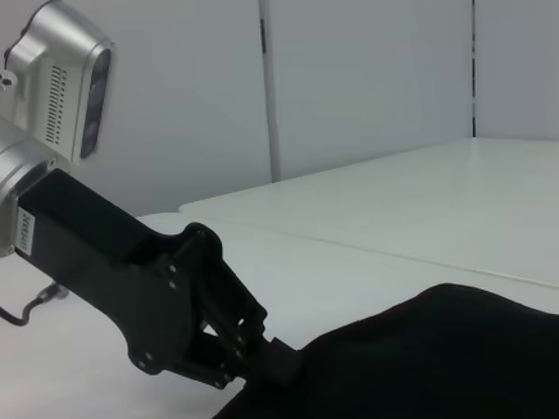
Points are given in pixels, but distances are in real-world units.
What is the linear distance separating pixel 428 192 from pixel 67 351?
510 millimetres

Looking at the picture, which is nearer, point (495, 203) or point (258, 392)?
point (258, 392)

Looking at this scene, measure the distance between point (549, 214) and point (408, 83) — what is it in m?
0.462

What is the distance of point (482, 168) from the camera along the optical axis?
1006 millimetres

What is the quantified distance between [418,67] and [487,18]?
0.132 meters

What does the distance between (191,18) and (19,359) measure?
0.577 m

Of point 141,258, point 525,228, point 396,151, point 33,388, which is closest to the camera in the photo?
point 141,258

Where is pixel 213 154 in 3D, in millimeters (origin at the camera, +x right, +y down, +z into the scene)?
(-86, -72, 1008)

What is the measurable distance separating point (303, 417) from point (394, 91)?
84.4 centimetres

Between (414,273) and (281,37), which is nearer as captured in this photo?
(414,273)

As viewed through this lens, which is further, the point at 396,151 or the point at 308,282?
the point at 396,151

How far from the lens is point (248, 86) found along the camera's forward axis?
3.330 ft

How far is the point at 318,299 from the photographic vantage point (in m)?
0.545

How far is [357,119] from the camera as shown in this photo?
1.118 m

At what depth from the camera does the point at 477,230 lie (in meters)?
0.700

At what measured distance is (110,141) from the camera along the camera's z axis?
0.935 meters

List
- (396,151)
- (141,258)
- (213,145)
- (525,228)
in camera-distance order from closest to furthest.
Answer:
(141,258) → (525,228) → (213,145) → (396,151)

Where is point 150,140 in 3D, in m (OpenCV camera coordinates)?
(-0.160, -0.086, 0.961)

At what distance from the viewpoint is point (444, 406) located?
0.361 metres

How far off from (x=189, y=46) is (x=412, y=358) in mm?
646

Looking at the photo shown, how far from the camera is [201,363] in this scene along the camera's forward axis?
1.191 ft

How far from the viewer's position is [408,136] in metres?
1.175

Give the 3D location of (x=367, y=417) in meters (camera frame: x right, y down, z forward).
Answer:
(0.040, 0.094, 0.357)
